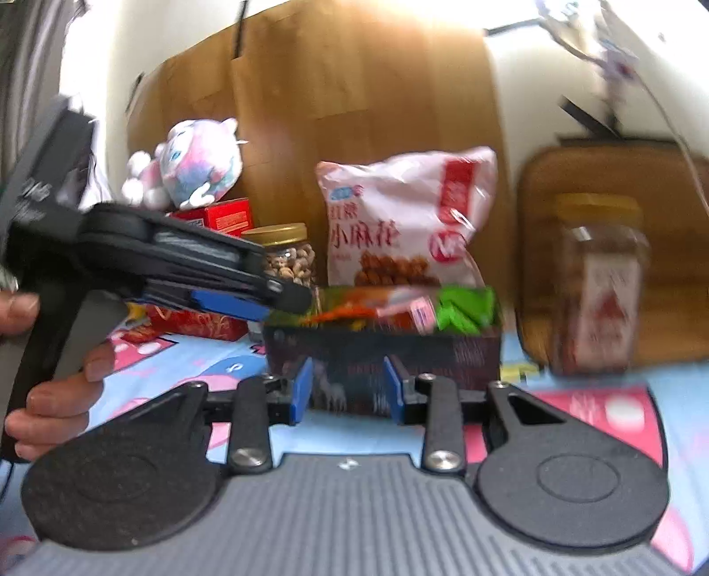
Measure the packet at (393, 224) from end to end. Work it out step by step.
Physical span ≈ 20.7 cm
Opposite edges: (329, 230), (488, 216)
Span in the image = √((488 − 329)² + (230 − 216)²) = 160 px
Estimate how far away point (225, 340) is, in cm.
44.7
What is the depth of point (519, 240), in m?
0.39
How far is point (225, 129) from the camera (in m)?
0.47
